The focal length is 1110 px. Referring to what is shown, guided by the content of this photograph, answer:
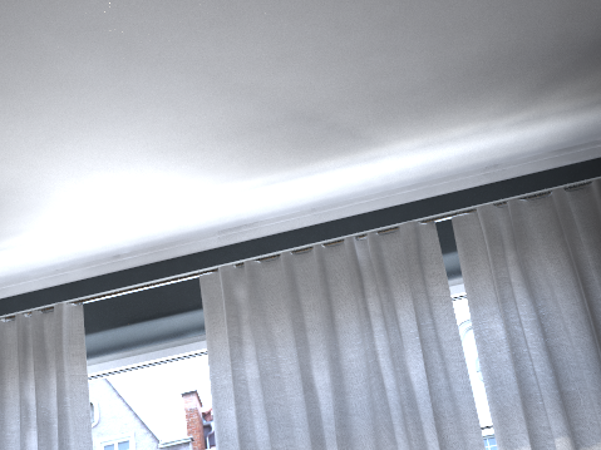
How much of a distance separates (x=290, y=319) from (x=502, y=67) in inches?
42.8

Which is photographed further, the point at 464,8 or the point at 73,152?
the point at 73,152

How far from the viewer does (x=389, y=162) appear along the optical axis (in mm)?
3814

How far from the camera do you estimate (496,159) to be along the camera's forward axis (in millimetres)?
3909

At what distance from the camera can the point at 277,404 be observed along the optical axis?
11.8 feet

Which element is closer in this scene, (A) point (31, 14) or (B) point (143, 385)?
(A) point (31, 14)

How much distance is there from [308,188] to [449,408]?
3.06 ft

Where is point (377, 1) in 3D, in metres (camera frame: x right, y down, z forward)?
(0.20, -0.60, 2.98)

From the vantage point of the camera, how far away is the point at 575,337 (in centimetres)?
349

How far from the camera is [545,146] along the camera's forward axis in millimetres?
3867

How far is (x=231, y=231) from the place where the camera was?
410 centimetres

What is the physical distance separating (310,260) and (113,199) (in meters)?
0.70

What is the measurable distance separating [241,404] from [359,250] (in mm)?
653

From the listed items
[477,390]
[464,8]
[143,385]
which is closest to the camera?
[464,8]

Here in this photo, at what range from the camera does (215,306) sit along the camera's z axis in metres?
3.83

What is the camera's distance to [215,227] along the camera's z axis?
161 inches

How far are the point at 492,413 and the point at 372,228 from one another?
0.84m

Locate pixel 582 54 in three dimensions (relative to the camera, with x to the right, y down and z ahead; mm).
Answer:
(848, -513, 3367)

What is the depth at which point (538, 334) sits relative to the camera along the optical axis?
352 centimetres

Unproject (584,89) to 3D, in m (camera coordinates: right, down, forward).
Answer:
(0.90, -0.43, 3.56)

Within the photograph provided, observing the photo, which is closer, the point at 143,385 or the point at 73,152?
the point at 73,152

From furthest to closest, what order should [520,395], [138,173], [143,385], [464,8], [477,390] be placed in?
[143,385] → [477,390] → [138,173] → [520,395] → [464,8]

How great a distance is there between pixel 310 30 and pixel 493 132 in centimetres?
94
